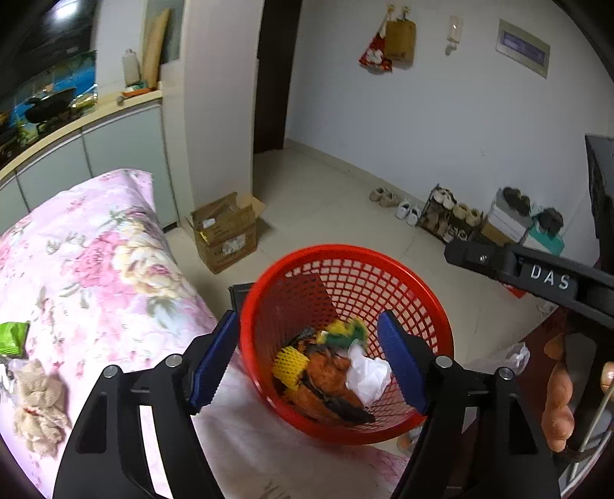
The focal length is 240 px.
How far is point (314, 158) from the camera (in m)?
2.124
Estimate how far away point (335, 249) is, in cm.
26.3
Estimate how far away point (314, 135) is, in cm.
200.6
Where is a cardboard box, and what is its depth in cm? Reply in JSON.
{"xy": [226, 234], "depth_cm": 95.7}
